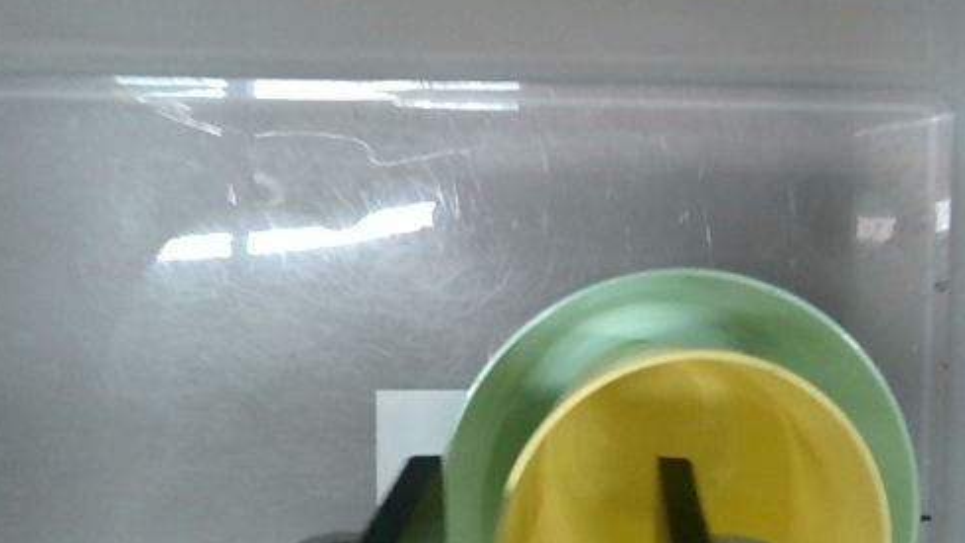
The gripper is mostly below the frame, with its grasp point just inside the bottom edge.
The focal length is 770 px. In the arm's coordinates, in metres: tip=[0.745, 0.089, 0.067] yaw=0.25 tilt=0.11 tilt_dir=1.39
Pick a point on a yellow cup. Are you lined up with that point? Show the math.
Yellow cup: at (782, 466)
Going straight down, the gripper lands at: (547, 502)
Offset right in the image ≈ 0.058 m
Offset up in the image ≈ 0.006 m
Image right, in the arm's axes = (cos(yaw), sin(yaw)) = (cos(0.25), sin(0.25)) = (0.969, 0.247)
Image up, in the arm's axes = (-sin(yaw), cos(yaw)) = (-0.247, 0.969)
Move = offset right × image right + offset up × image up = 0.058 × (0.969, 0.247) + 0.006 × (-0.247, 0.969) = (0.055, 0.020) m
Goal = tip + move = (0.745, 0.089) + (0.055, 0.020) = (0.800, 0.109) m
Distance to move = √(0.055² + 0.020²) = 0.059 m
Lined up (within 0.02 m)? 0.059 ≥ 0.02, so no
